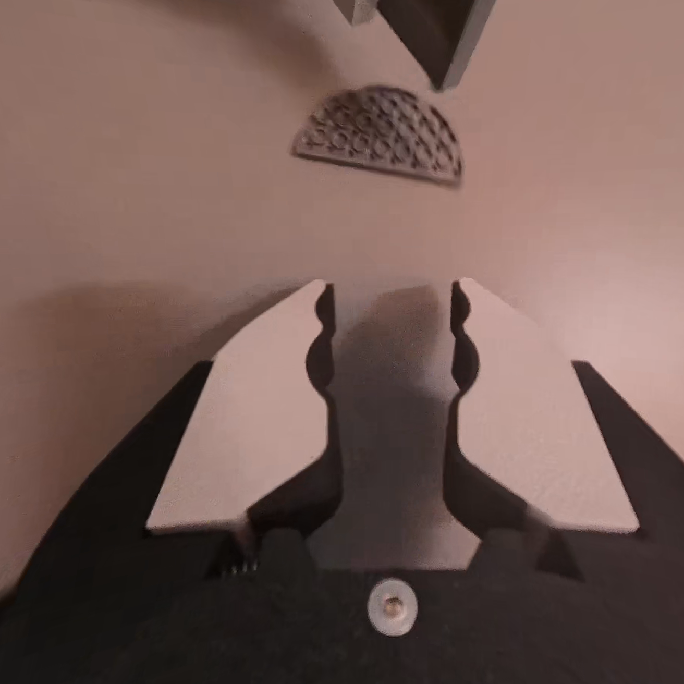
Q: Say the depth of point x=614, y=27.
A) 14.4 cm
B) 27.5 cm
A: A
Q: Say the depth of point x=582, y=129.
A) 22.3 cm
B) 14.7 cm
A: B
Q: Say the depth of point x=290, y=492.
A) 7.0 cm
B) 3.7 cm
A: A
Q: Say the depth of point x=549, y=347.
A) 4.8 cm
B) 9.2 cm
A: B
